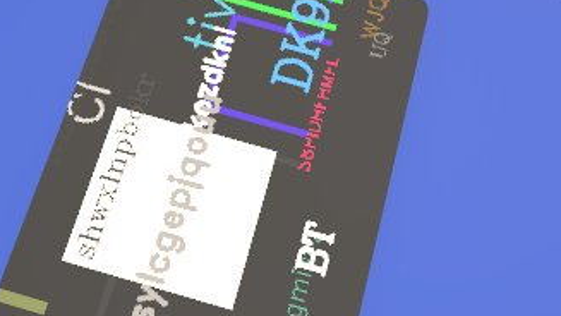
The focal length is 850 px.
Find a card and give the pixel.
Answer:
[206,194]

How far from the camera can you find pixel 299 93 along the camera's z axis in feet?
0.47

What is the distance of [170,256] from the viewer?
0.437 ft

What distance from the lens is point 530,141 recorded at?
0.474 feet

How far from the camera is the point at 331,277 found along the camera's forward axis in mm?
134

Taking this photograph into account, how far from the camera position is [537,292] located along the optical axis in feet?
0.45

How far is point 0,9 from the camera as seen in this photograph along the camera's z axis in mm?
144

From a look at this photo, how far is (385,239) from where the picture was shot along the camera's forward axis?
13.8 centimetres

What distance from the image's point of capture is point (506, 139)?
144mm
